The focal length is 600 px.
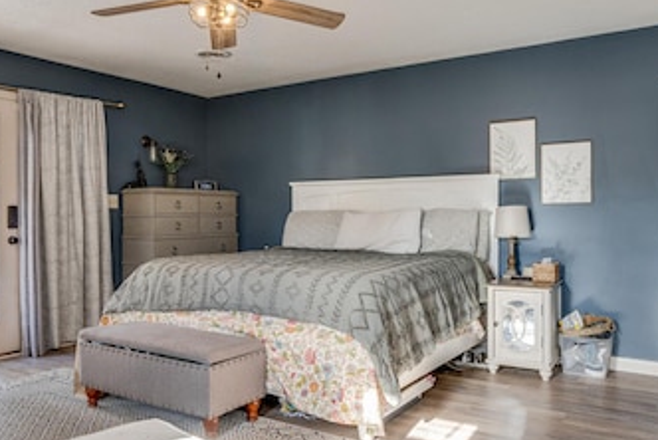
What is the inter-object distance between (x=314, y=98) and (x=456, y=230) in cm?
207

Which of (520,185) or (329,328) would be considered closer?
(329,328)

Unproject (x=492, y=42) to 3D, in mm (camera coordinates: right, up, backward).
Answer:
(1233, 1342, -4605)

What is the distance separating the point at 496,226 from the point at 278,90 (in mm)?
2673

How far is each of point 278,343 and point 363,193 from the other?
8.04 feet

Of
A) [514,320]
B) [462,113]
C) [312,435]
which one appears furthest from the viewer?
[462,113]

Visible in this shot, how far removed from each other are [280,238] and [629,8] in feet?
12.0

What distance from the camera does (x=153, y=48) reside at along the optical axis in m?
4.62

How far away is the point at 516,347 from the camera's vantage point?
420 cm

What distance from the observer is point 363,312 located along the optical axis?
10.0 feet

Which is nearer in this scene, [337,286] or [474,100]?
[337,286]

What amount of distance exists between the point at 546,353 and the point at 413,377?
1215 mm

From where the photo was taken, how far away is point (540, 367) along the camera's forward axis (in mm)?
4088

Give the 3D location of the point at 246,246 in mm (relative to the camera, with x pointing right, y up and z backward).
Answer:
(-882, -288, -6338)

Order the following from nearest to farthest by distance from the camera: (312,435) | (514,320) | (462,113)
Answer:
(312,435)
(514,320)
(462,113)

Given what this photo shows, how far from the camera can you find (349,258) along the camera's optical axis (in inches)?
170

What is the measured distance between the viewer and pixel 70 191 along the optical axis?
16.2 ft

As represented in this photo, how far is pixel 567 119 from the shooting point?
14.9ft

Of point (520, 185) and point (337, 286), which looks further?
point (520, 185)

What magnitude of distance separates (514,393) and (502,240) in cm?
140

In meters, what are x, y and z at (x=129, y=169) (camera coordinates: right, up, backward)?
(-1.91, 0.48, -5.65)

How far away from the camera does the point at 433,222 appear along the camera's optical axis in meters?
4.76

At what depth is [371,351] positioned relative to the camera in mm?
2990
